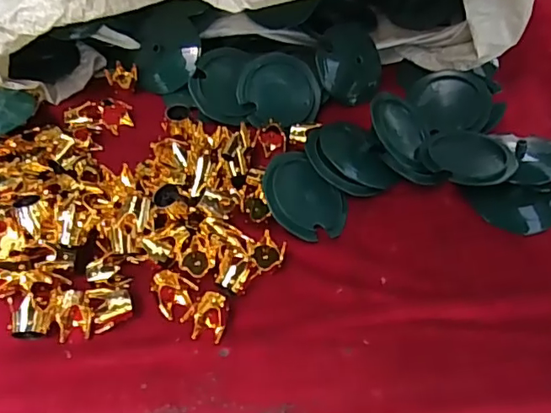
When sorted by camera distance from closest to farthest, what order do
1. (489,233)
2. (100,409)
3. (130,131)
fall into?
(100,409)
(489,233)
(130,131)

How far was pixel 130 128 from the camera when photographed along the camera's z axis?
474 mm

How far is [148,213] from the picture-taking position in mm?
370

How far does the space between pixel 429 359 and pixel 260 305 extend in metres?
0.118

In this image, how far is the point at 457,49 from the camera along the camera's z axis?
1.637ft

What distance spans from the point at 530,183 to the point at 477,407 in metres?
0.193

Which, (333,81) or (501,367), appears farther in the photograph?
(333,81)

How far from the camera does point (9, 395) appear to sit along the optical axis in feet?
1.060

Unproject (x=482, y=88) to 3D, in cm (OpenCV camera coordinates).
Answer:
(18.4, -10.6, 46.3)

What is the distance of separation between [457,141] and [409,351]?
0.624 ft

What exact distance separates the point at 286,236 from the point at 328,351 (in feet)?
0.305

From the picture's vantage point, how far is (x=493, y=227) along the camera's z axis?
412mm

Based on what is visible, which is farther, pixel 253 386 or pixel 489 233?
pixel 489 233

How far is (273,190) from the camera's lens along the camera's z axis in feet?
1.282

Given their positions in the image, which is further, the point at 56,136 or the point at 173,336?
the point at 56,136

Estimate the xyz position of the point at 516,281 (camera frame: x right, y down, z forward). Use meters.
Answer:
(0.178, 0.056, 0.383)

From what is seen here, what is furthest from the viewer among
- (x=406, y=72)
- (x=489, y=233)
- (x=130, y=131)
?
(x=406, y=72)

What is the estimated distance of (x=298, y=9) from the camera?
50.7 cm

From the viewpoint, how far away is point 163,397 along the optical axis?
1.069 ft

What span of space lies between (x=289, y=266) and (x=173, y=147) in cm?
13.9

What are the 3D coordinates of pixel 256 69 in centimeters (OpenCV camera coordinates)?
(-1.7, -12.5, 47.4)

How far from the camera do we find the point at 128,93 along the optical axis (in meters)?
0.493

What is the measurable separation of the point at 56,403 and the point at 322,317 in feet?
0.581
